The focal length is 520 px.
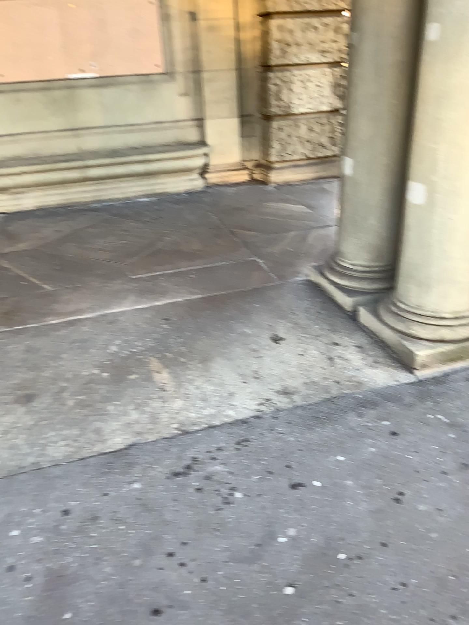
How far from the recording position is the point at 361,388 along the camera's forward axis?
2520 millimetres

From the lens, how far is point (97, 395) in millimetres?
2555

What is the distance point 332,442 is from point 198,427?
0.59 m

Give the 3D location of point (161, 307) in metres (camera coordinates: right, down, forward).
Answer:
(-0.47, 0.01, 3.38)

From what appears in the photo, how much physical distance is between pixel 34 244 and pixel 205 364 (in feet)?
8.61

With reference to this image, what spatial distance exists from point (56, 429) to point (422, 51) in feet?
7.72

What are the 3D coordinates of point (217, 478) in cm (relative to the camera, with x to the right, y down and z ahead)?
(-6, 68, 204)

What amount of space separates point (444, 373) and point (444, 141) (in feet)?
3.64

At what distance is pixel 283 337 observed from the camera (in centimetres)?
298

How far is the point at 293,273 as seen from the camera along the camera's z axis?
12.4 ft

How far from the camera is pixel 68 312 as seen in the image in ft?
11.1

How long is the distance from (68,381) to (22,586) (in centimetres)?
115

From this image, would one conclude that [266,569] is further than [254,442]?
No

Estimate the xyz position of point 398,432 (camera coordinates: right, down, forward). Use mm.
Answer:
(710, 546, 2234)

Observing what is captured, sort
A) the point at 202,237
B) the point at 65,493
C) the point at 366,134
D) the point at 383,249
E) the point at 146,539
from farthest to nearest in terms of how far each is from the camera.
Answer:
the point at 202,237, the point at 383,249, the point at 366,134, the point at 65,493, the point at 146,539

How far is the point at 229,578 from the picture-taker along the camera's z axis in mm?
1655

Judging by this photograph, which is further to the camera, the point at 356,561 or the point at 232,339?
the point at 232,339

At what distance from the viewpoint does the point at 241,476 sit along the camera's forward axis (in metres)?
2.05

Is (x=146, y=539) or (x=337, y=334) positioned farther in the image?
(x=337, y=334)

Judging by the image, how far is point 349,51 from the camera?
283 cm

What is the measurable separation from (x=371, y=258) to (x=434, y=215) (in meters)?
0.80

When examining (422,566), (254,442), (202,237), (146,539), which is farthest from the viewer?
(202,237)

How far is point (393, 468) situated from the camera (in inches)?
80.7
